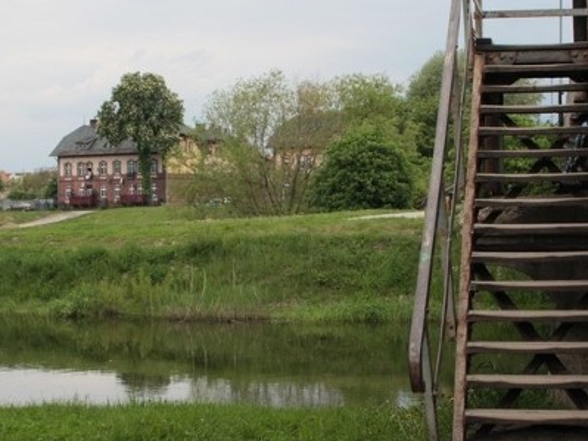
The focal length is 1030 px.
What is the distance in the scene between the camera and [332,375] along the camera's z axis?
57.4 ft

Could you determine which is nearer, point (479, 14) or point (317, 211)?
point (479, 14)

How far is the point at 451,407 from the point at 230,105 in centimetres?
4454

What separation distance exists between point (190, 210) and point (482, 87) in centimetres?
4113

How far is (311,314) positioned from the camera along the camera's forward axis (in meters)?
26.8

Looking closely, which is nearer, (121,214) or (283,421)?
(283,421)

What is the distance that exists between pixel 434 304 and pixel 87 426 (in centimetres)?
1407

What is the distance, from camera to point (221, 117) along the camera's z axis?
53.3 m

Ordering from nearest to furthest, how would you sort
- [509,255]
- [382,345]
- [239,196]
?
1. [509,255]
2. [382,345]
3. [239,196]

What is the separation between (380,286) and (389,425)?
19.1 m

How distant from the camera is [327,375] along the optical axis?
690 inches

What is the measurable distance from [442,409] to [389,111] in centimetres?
5625

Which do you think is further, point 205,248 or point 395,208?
point 395,208

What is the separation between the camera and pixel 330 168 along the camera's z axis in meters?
44.3

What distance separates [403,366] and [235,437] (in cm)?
952

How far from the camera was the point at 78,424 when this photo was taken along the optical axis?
32.1 feet

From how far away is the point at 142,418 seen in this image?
32.6 ft

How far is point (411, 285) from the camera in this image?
2775 cm

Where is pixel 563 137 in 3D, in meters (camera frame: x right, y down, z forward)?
(2.92, -0.89, 11.23)

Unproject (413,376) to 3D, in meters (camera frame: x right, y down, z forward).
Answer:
(0.80, 1.04, 6.90)

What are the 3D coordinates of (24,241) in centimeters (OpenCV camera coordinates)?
(-968, 74, 3709)

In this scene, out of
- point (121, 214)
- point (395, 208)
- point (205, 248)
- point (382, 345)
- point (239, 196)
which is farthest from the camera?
point (121, 214)

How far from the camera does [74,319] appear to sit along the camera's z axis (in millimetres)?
29203
